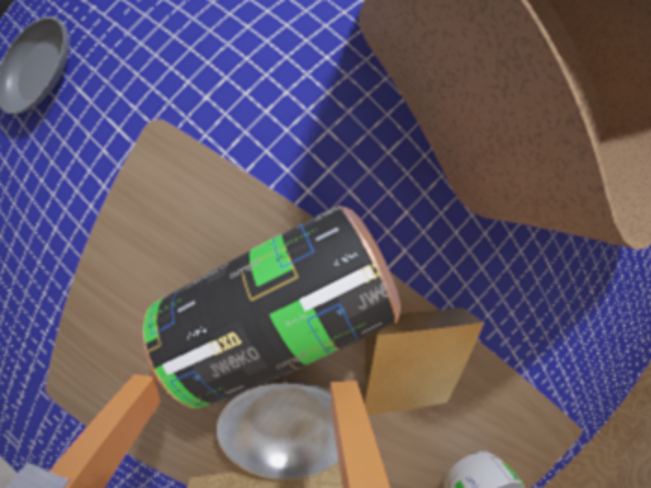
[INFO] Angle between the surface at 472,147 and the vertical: 0°
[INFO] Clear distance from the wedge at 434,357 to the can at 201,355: 0.9 cm
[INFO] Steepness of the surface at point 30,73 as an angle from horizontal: 1°
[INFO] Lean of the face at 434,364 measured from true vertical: 71°
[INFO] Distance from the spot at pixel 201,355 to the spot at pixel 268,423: 11.4 cm
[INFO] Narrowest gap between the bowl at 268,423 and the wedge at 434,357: 1.9 cm
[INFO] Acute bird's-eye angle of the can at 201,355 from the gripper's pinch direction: 26°
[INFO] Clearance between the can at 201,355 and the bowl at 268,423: 0.8 cm
